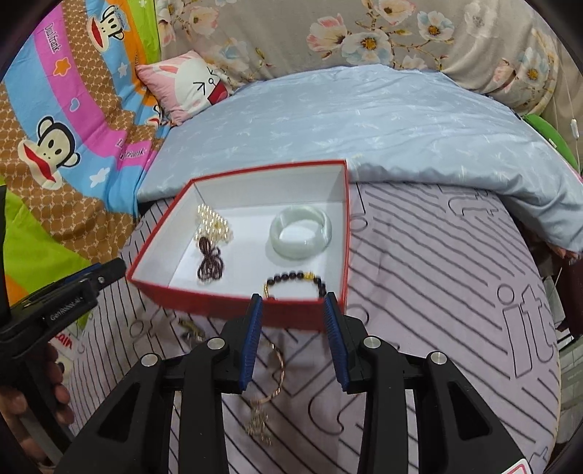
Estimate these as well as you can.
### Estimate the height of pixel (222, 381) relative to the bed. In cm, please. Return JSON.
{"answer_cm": 12.9}

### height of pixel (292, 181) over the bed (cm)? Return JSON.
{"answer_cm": 3.5}

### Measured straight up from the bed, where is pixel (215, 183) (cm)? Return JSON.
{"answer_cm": 4.6}

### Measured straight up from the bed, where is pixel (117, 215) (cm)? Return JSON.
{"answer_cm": 2.2}

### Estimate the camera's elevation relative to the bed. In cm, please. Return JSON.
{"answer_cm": 20.1}

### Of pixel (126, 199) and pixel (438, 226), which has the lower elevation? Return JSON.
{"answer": "pixel (438, 226)"}

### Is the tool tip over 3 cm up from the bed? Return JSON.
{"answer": true}

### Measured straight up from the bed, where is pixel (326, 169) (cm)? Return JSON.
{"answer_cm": 4.9}

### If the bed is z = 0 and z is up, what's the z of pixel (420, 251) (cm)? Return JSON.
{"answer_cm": 0.0}

